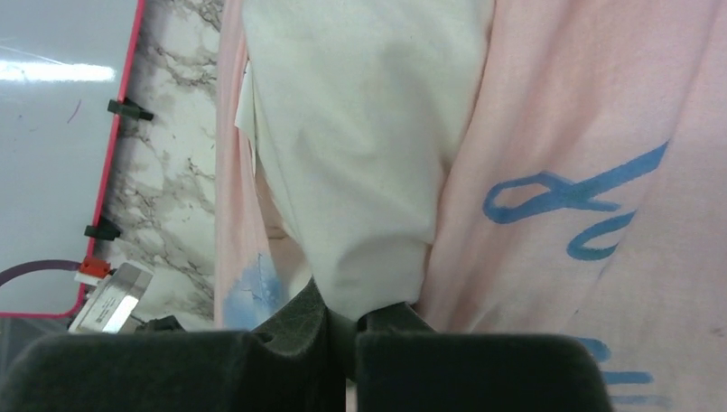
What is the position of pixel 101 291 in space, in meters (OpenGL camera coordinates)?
(-0.179, -0.058, -0.267)

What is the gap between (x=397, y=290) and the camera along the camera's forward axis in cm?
10.6

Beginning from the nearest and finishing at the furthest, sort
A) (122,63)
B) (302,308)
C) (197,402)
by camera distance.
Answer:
(197,402), (302,308), (122,63)

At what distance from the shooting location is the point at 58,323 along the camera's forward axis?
0.524 meters

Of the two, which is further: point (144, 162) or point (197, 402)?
point (144, 162)

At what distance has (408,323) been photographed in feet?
0.265

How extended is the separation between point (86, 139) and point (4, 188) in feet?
0.313

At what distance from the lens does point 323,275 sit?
102 mm

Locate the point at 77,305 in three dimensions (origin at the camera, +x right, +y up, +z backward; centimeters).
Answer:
(-36.8, -12.8, -50.3)

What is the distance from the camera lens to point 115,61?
1.383 feet

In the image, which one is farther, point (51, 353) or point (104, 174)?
point (104, 174)

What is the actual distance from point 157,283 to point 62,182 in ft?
0.505

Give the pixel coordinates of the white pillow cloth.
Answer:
(365, 146)

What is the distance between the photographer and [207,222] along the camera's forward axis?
17.52 inches

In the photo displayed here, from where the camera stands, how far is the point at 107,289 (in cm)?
26.7

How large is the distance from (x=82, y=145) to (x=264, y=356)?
50.7cm

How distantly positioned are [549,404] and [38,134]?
0.536 m

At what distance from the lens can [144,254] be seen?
1.587 ft
